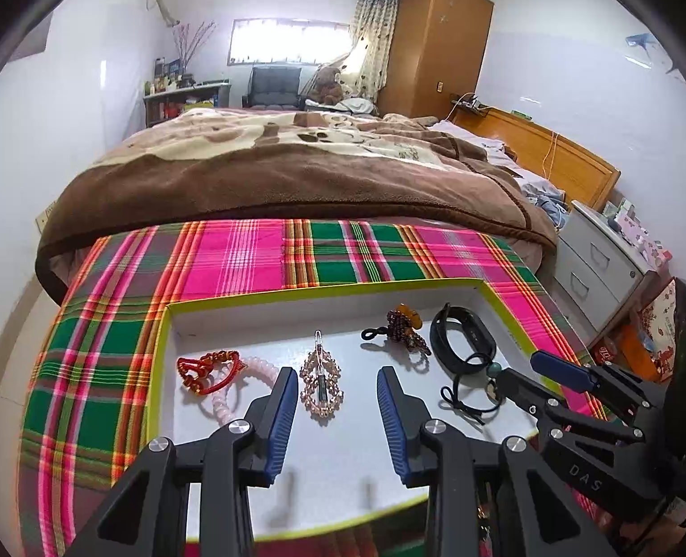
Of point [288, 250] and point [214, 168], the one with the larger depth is point [214, 168].
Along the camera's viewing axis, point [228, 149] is 66 cm out.
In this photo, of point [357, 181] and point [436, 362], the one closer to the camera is point [436, 362].
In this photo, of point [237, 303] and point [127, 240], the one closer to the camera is point [237, 303].
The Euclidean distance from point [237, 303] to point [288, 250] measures 11 cm.
